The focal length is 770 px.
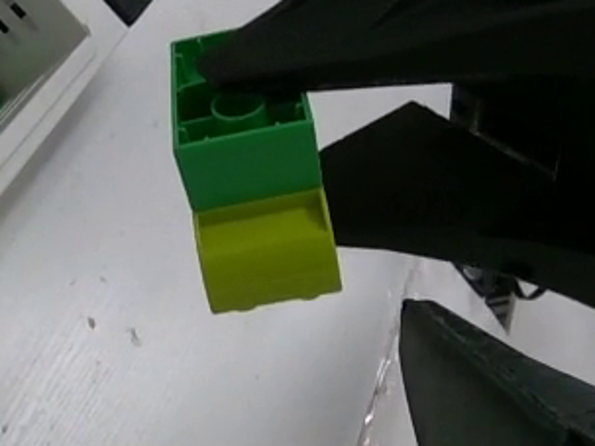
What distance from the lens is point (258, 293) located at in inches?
7.04

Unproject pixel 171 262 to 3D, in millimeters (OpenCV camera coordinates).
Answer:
(-72, 22, 435)

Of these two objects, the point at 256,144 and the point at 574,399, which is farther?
the point at 256,144

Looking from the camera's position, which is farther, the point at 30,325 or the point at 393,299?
the point at 393,299

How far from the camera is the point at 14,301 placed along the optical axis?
1.172ft

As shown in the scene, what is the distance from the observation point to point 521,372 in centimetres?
10.5

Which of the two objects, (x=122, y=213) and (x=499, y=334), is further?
(x=499, y=334)

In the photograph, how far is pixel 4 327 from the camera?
1.147ft

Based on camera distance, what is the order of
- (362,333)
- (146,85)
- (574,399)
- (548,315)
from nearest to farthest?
(574,399) < (146,85) < (362,333) < (548,315)

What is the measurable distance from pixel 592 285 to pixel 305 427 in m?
0.309

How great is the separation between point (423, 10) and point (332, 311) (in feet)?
1.197

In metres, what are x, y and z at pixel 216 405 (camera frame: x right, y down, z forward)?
(-0.046, 0.104, 0.434)

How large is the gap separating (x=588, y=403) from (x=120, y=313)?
33.3 centimetres

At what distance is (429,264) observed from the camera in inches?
24.71

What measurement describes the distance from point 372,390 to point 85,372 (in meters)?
0.231

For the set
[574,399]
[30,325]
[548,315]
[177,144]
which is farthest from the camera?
[548,315]

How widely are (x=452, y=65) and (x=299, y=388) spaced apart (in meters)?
0.347

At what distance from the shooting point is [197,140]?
7.11 inches

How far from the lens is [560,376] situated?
0.348 ft

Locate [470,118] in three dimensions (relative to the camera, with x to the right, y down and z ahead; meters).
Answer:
(0.052, -0.031, 0.238)

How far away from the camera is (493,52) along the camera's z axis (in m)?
0.167

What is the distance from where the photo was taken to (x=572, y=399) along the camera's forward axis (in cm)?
9.5

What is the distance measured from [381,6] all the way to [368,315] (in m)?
0.392
